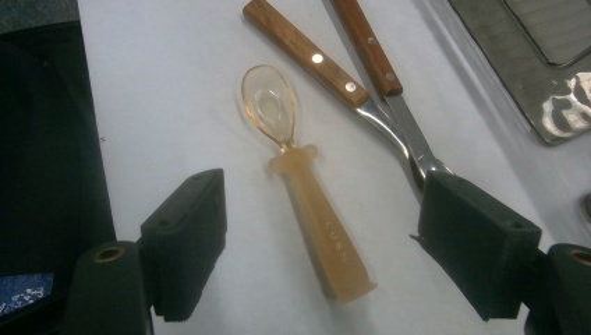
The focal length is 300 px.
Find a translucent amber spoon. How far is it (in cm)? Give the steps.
Position in the image: (268, 94)
Edges: (254, 67), (353, 300)
Apparent size = √((353 - 254)² + (300 - 67)²) = 253 px
True size ≈ 14.1 cm
Depth = focal length · true size / apparent size = 300 · 14.1 / 253 = 16.7 cm
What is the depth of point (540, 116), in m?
0.174
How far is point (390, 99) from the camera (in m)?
0.176
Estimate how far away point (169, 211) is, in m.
0.074
